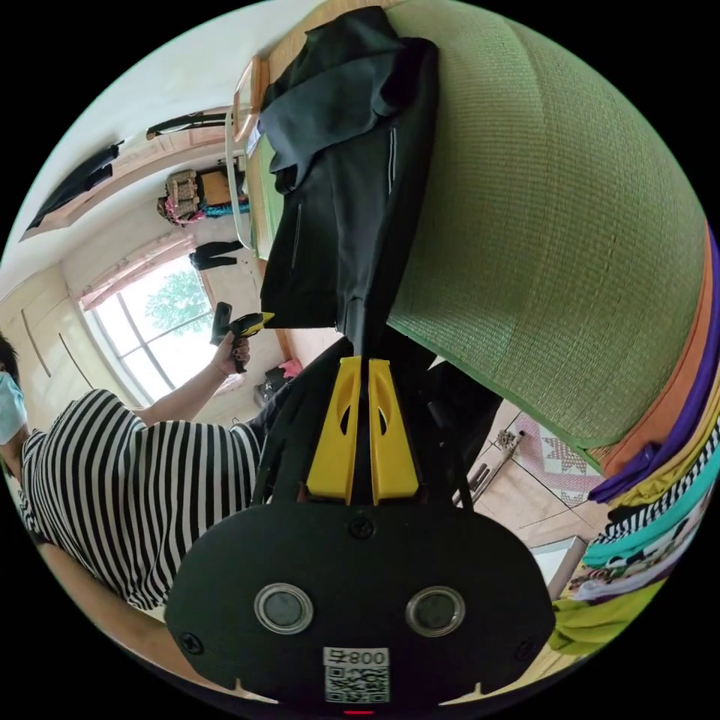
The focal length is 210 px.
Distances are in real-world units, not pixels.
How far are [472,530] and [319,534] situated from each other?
0.041 m

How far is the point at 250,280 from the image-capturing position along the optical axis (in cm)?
324.6

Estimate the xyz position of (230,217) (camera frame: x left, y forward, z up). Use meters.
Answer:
(2.077, 2.410, 2.310)

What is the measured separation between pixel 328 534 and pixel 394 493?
0.082ft

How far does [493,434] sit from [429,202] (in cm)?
110.4

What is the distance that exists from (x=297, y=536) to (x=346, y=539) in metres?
0.013

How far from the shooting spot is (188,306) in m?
3.033

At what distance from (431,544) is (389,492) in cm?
2.2

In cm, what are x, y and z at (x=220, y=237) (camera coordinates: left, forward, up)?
(227.1, 252.2, 204.6)

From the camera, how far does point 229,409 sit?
14.758ft

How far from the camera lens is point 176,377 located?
144.34 inches

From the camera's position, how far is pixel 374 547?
0.041 m

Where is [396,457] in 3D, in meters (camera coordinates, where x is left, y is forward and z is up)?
(-0.011, 0.070, -0.031)

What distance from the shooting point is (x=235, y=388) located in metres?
4.297

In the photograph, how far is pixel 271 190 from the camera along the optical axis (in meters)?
0.571

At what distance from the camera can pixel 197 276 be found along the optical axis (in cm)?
280.3

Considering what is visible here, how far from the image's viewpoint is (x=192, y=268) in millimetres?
2665
